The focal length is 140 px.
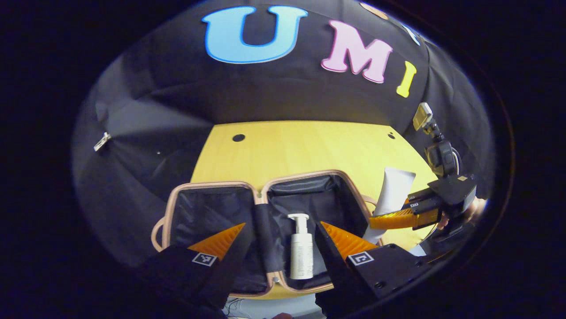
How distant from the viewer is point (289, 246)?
0.870 ft

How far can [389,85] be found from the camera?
0.482 m

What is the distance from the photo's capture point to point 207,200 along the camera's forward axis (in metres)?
0.302

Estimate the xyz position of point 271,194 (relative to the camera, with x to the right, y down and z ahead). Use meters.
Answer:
(-0.036, 0.087, 0.340)

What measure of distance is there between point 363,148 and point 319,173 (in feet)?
1.251

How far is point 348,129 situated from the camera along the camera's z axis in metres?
0.695

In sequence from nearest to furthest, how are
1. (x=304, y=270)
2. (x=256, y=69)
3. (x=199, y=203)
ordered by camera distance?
(x=304, y=270), (x=199, y=203), (x=256, y=69)

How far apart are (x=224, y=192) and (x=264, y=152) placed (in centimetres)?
25.1

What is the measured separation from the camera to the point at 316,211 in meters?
0.335

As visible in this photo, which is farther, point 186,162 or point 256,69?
point 186,162

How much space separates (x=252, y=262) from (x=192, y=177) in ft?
1.170

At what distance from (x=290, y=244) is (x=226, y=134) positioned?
0.548 m

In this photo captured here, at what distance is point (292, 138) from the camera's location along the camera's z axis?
60.0cm

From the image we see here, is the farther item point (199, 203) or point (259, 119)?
point (259, 119)

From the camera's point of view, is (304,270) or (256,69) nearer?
(304,270)

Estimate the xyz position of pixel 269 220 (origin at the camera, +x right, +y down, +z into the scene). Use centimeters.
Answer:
(-3.3, 13.1, 26.5)

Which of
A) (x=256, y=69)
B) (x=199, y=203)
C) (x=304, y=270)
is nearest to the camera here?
(x=304, y=270)

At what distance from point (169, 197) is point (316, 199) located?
392 mm

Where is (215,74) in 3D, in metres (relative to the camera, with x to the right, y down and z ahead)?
(-0.240, -0.339, 0.354)

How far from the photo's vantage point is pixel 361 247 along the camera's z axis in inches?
3.14

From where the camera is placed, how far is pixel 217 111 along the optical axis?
528 millimetres

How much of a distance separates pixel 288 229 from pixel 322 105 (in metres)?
0.571

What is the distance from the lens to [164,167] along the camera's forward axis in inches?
19.50
